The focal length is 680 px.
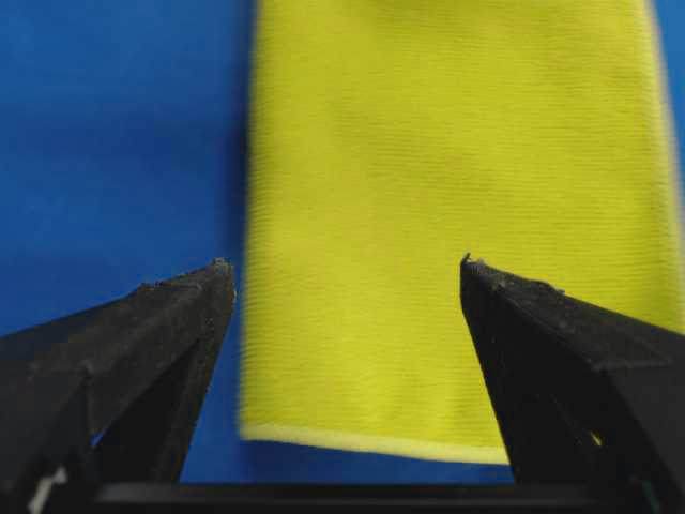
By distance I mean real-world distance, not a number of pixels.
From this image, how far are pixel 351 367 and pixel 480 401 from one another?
4.4 cm

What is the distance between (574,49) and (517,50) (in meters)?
0.02

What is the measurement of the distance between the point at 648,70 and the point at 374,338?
0.487 feet

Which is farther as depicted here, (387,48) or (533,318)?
(387,48)

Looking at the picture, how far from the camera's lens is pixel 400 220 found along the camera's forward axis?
231 mm

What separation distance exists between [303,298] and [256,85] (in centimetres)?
8.1

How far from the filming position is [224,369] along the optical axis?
8.88 inches

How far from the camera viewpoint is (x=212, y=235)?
240mm

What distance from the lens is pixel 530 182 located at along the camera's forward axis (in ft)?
0.79

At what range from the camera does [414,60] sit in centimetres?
24.8

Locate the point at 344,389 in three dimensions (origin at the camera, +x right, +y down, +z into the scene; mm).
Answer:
(4, 43, 212)

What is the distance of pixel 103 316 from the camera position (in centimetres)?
10.4

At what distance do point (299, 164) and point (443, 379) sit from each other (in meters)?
0.09

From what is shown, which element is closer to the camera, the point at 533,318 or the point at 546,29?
the point at 533,318

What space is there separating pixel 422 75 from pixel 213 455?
150 millimetres

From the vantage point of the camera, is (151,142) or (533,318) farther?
(151,142)

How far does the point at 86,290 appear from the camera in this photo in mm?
234

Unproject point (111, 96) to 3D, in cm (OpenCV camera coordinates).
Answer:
(-8.1, -5.8, 25.2)

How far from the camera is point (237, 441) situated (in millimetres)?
221

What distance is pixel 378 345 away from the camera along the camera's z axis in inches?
8.60

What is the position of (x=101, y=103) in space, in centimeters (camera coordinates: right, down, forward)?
(-8.5, -5.5, 25.1)
